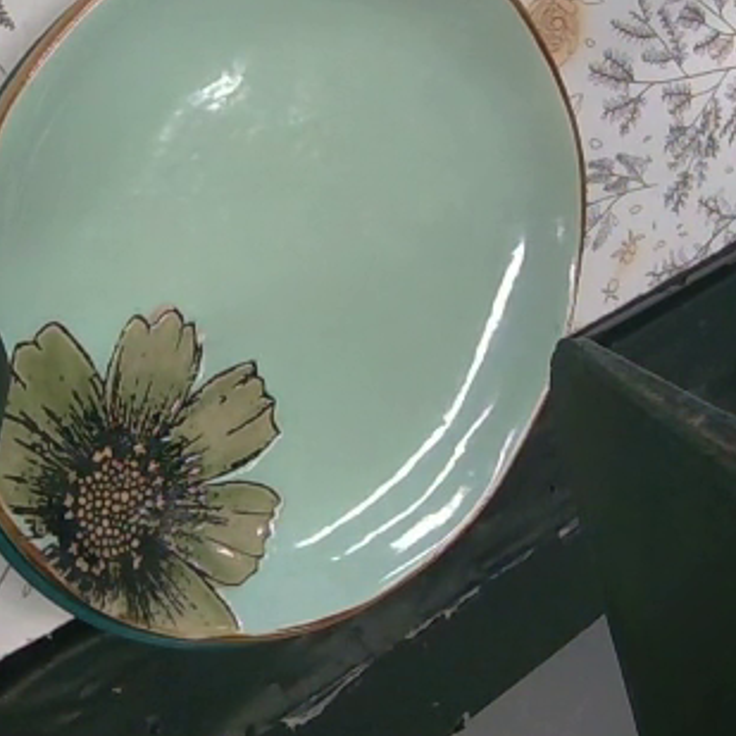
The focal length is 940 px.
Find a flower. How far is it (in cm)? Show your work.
Location: (115, 463)
Opposite edges: (114, 615), (167, 310)
Apparent size = √((167 − 114)² + (615 − 310)²) = 310 px
Physical size ≈ 7.7 cm
Distance from the camera = focal length × physical size / apparent size = 940 × 7.7 / 310 = 23.3 cm
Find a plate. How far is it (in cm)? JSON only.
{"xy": [263, 225], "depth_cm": 26.4}
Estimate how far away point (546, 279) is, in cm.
30.3
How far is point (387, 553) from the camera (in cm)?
28.5
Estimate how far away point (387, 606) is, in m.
0.326
